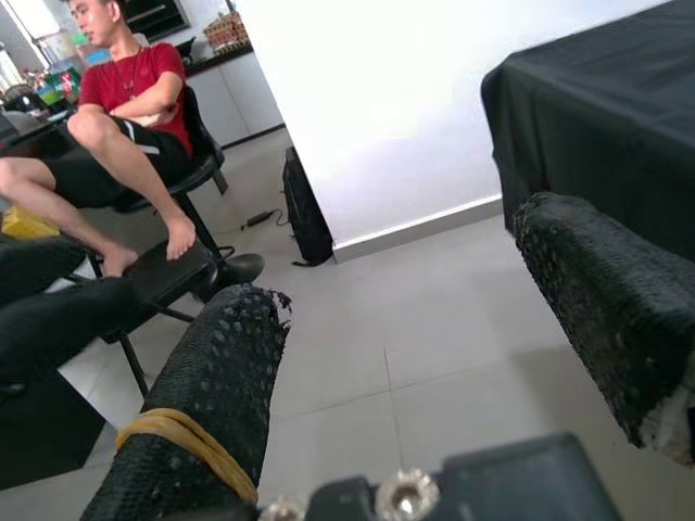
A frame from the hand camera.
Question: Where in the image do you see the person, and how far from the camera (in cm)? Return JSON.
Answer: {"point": [121, 121], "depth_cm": 129}

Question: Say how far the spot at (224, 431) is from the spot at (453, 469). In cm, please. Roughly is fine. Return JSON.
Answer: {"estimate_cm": 4}

